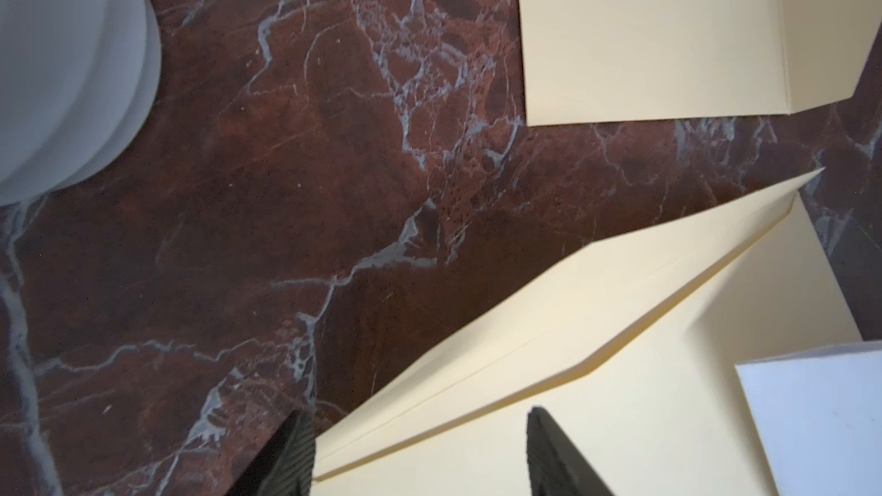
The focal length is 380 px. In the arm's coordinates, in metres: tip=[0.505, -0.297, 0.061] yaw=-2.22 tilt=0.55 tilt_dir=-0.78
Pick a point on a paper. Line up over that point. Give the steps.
Paper: pixel (856, 409)
Going straight down, the gripper lands at: (413, 372)
Error right in the picture ≈ 0.140 m
Error up in the picture ≈ -0.006 m
Picture right, in the arm's axes = (cos(yaw), sin(yaw)) = (cos(-2.22), sin(-2.22)) = (-0.605, -0.797)
Picture up, in the arm's axes = (-sin(yaw), cos(yaw)) = (0.797, -0.605)
Move = error right × picture right + error up × picture up = 0.140 × (-0.605, -0.797) + (-0.006) × (0.797, -0.605) = (-0.089, -0.108) m
Goal = tip + move = (0.505, -0.297) + (-0.089, -0.108) = (0.416, -0.405) m
Length of the move = √((-0.089)² + (-0.108)²) = 0.140 m
Lined up before the move (within 0.02 m)? 0.140 ≥ 0.02, so no
